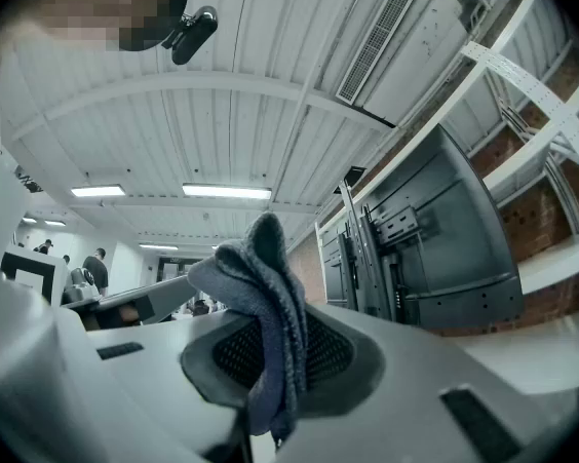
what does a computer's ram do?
holds data temporarily while it's being used
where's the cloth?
it's held in the dark gripper in the middle of the view, above a pale surface.
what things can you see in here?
there's a bluish-grey cloth, a dark gripper, a big dark panel on a white frame, ceiling lights, a brick wall and a few people in the background.
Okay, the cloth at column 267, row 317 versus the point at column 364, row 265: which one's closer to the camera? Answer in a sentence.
Comparing the cloth at column 267, row 317 with the point at column 364, row 265, the nearer to the camera is the cloth.
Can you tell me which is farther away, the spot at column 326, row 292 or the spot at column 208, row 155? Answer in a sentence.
Of the spot at column 326, row 292 and the spot at column 208, row 155, the camera is farther from the spot at column 208, row 155.
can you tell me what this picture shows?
it's a wide-angle view from a gripper holding a bluish-grey cloth in a bright room with a white ribbed ceiling, with a big dark panel on the right and people off to the left.
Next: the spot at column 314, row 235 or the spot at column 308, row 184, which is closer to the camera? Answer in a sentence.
Depth-wise, of the spot at column 314, row 235 and the spot at column 308, row 184, the nearer is the spot at column 308, row 184.
